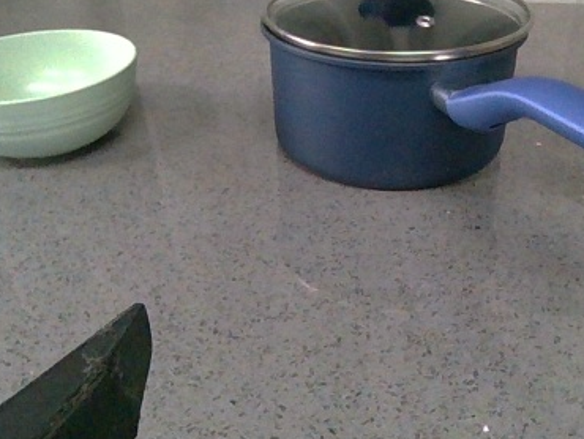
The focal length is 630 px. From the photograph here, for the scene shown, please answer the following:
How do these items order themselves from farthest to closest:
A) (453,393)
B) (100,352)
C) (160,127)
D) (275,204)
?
(160,127)
(275,204)
(453,393)
(100,352)

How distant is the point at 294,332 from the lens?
291 millimetres

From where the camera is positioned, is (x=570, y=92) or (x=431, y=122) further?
(x=431, y=122)

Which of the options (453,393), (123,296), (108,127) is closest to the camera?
(453,393)

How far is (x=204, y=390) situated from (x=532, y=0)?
2.192 ft

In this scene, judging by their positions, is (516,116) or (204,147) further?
(204,147)

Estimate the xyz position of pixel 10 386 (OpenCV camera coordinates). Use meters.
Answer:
(-0.116, 0.069, 0.275)

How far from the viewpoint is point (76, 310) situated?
0.311 metres

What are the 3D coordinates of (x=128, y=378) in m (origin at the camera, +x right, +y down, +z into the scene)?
(-0.023, 0.023, 0.094)

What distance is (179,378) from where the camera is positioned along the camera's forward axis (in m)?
0.272

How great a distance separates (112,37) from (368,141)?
22.5cm

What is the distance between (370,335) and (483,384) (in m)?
0.054

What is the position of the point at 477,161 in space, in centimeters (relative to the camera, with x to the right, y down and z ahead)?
(11.6, -3.6, 38.5)

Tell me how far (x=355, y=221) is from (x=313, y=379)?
11.8cm

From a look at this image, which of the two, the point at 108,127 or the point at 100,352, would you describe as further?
the point at 108,127

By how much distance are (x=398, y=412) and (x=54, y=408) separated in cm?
19.4

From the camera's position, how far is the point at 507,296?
302mm

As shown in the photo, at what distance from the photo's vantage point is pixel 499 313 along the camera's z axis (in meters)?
0.293

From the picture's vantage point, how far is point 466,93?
1.029 feet

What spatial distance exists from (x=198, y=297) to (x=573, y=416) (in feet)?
0.579

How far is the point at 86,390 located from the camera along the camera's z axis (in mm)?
82

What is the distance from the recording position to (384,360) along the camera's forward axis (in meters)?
0.273

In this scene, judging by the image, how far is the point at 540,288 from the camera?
12.05 inches
